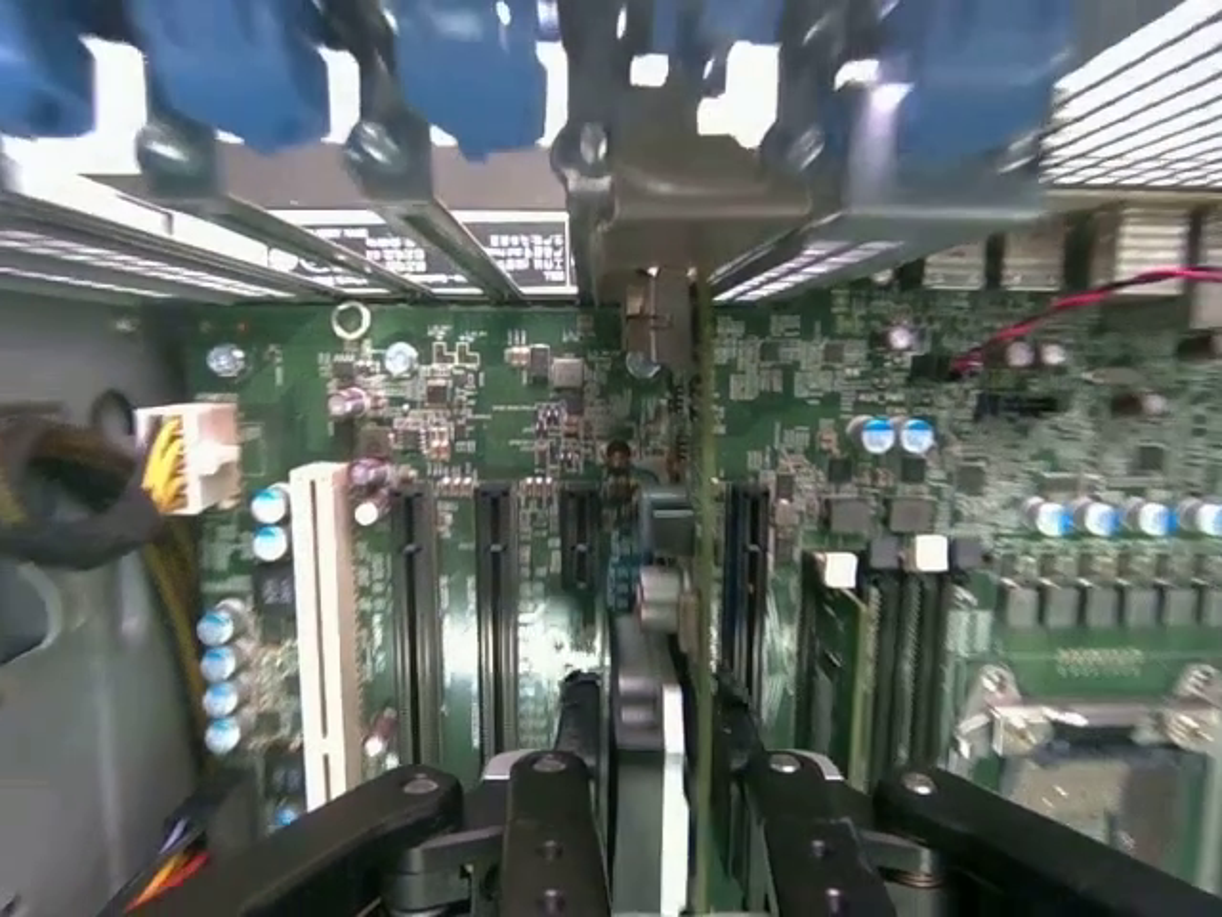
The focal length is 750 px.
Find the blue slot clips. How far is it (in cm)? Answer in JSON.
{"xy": [459, 69], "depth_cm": 6.0}
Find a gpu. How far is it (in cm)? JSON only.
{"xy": [646, 736], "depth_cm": 11.2}
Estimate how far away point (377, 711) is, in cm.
19.0
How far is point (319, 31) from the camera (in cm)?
6.1
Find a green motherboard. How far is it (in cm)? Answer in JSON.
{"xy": [514, 480], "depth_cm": 18.5}
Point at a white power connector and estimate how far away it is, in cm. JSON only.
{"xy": [193, 455], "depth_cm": 16.0}
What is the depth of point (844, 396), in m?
0.185
